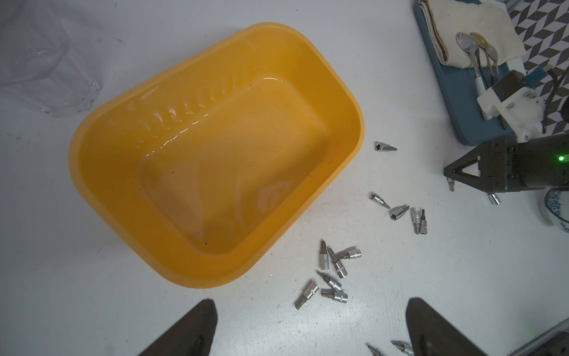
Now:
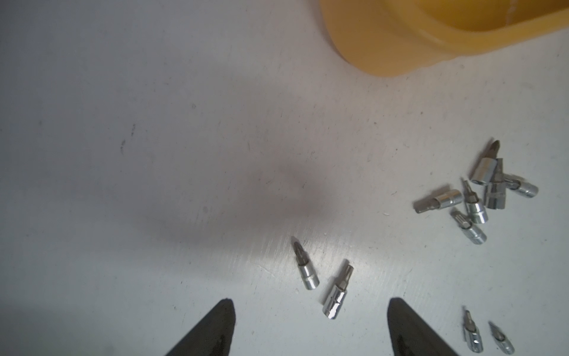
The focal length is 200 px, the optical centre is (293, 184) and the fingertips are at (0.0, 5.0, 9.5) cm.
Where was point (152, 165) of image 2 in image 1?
out of view
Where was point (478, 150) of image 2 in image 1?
[316, 250]
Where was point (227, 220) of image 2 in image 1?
out of view
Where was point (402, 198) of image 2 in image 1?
[285, 305]
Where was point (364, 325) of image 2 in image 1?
out of view
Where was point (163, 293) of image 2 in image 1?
out of view
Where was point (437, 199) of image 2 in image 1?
[305, 295]
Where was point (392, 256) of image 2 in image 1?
[298, 344]
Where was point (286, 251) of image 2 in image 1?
out of view
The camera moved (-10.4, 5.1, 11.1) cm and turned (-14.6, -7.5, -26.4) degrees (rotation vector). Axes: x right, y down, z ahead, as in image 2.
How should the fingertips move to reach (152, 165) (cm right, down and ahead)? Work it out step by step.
In image 1: out of view, so can't triangulate
Depth by eye ≈ 12.2 cm
Right of the camera = (x - centre x) · depth / focal length = (152 - 293) · 12.2 / 200 = -8.6 cm
Down from the camera = (y - centre y) · depth / focal length = (165 - 184) · 12.2 / 200 = -1.2 cm
Offset = (right, down, depth) - fingertips = (-8.6, -1.2, 12.2) - (0.0, 5.0, 9.5) = (-8.6, -6.2, 2.7) cm
Between the fingers? no
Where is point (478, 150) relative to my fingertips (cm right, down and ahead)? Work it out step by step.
In image 1: (316, 250)
Lens distortion: small
With the camera's turn undone = (316, 250) rotated by (14.6, 7.5, 26.4) degrees = (321, 208)
Parallax in x = 321 - 478 = -157 px
Pixels from centre = 321 - 293 = 28 px
Depth = (focal length · move right - pixels from centre · move ahead) / parallax = (200 · (-10.4) - 28 · 11.1) / (-157) = (-2080 - 310.8) / (-157) = -2390.8 / (-157) = 15.2 cm
Right of the camera = (x - centre x) · depth / focal length = (478 - 293) · 15.2 / 200 = 14.1 cm
Down from the camera = (y - centre y) · depth / focal length = (150 - 184) · 15.2 / 200 = -2.6 cm
Offset = (right, down, depth) - fingertips = (14.1, -2.6, 15.2) - (0.0, 5.0, 9.5) = (14.1, -7.6, 5.7) cm
Between the fingers? no
